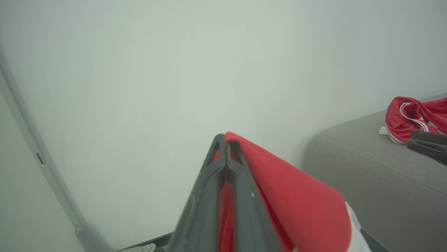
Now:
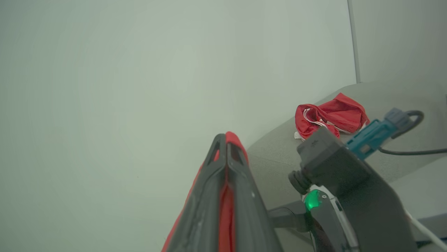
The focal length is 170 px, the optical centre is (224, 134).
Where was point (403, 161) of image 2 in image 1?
out of view
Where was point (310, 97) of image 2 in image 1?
[406, 94]
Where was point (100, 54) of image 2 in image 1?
[204, 16]
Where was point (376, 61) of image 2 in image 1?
out of view
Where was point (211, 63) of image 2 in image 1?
[301, 36]
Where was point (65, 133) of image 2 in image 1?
[167, 83]
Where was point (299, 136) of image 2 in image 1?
[386, 132]
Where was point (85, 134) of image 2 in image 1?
[180, 87]
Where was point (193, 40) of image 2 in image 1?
[290, 9]
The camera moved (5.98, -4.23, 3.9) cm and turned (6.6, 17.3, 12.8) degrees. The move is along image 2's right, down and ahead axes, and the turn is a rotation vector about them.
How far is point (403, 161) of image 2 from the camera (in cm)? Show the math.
Same point in image 1: out of view, so can't triangulate
Depth: about 39.2 cm
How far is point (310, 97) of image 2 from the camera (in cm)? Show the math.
Same point in image 1: (406, 94)
Lens distortion: too large to triangulate
Depth: about 111.2 cm
